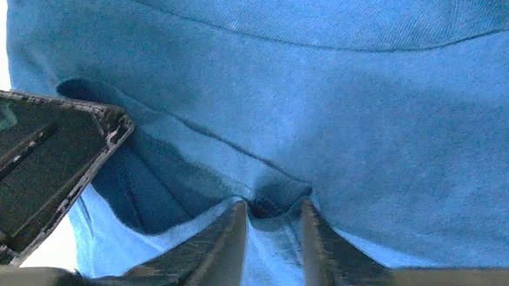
| L/R of the blue cloth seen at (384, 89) w.r.t. gripper | right |
